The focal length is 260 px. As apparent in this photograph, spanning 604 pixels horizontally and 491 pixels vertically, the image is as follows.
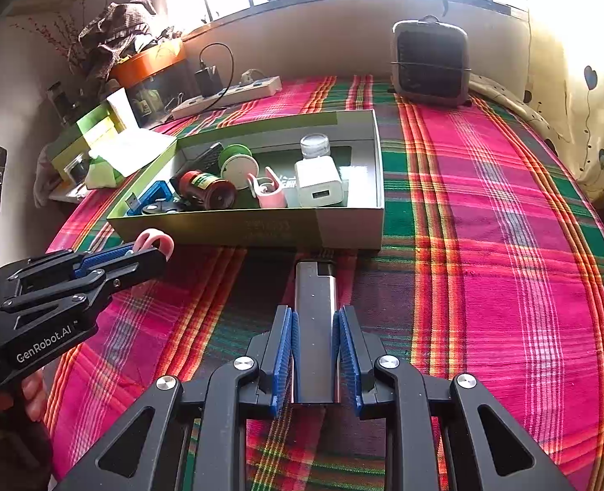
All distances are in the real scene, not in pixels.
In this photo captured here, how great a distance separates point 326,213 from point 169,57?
0.735 m

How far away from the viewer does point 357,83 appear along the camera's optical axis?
421mm

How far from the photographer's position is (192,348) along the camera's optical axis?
5.47 inches

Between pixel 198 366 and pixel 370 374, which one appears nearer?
pixel 370 374

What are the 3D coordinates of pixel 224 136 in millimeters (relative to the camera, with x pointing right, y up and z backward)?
(-92, 128, -275)

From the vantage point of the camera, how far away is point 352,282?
5.85 inches

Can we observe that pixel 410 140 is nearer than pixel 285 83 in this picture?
Yes

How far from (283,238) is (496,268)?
143mm

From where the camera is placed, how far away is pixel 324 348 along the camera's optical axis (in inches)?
4.27

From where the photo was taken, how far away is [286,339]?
9.8 cm

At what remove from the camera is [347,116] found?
23.3cm

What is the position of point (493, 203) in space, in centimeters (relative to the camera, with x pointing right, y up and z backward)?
(15.5, 3.5, -16.5)

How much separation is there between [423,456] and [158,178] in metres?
0.324

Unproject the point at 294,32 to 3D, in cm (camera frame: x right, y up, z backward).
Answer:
(-2.5, 51.0, -45.8)

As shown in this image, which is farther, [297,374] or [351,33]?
[351,33]

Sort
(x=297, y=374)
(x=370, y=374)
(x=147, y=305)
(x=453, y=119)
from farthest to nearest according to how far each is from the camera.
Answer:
(x=453, y=119), (x=147, y=305), (x=297, y=374), (x=370, y=374)

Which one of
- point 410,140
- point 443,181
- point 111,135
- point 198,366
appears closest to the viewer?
point 198,366

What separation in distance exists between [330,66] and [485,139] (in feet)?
1.392

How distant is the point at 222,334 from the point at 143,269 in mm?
62

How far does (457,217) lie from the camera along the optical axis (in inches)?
6.42

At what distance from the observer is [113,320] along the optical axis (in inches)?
6.41

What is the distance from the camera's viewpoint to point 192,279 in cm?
17.5

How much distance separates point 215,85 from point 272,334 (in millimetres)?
566
